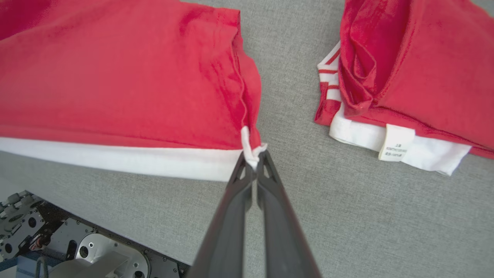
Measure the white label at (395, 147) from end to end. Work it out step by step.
True span ≈ 3.0 cm
Edge pixels: (392, 161), (401, 127)
Span in pixels = √((401 - 392)² + (161 - 127)²) = 35 px
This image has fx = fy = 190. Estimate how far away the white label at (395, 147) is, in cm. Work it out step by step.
Distance from the camera = focal length × true span / span in pixels = 190 × 3.0 / 35 = 16.3 cm
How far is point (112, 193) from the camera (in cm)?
19.2
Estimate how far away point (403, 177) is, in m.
0.176
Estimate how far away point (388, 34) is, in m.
0.145
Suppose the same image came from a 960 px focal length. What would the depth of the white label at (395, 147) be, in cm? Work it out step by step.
Distance from the camera = focal length × true span / span in pixels = 960 × 3.0 / 35 = 82.3 cm
